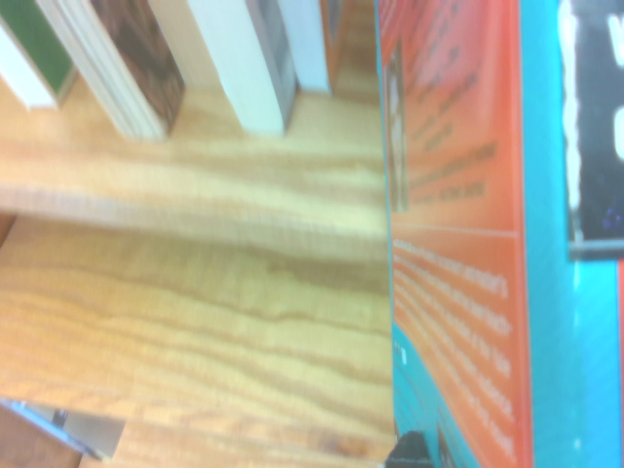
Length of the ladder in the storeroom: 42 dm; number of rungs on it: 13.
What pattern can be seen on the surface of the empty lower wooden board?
It has wavy wood grain lines running across it.

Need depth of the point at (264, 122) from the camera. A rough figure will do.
Estimated at 22 centimeters.

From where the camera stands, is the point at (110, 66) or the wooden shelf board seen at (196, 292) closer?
It's the point at (110, 66).

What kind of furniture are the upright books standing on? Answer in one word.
Shelf

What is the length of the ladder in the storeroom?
The ladder in the storeroom is 42 dm long.

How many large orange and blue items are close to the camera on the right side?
Just one

